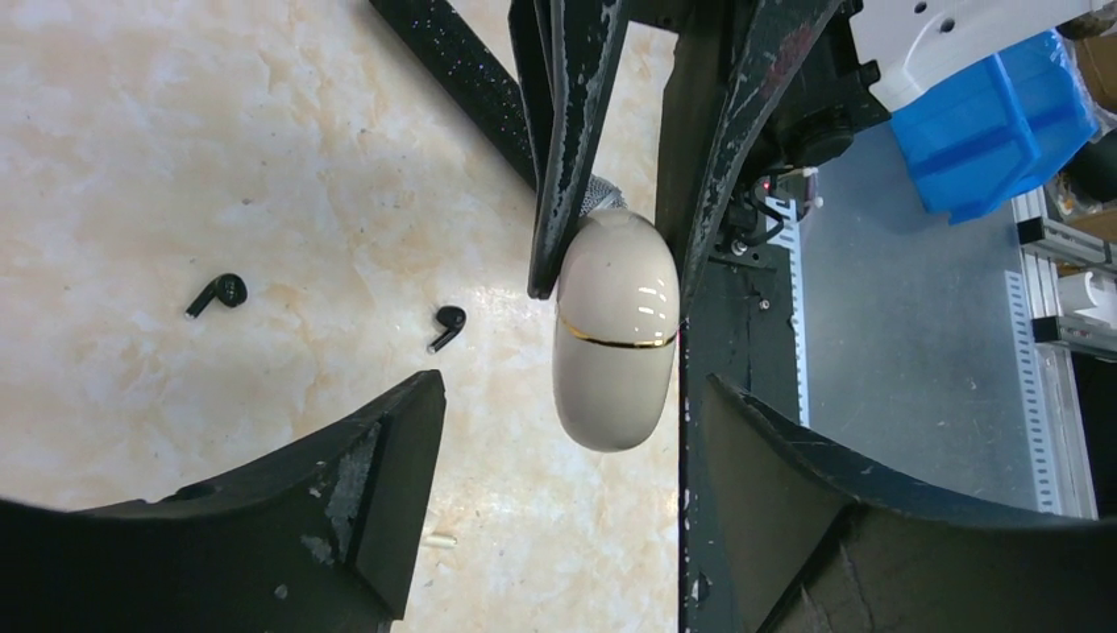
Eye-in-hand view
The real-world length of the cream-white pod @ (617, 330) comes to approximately 4.8 cm.
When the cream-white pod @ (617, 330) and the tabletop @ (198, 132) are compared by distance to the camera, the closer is the cream-white pod.
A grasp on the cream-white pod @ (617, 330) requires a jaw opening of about 2.2 cm.
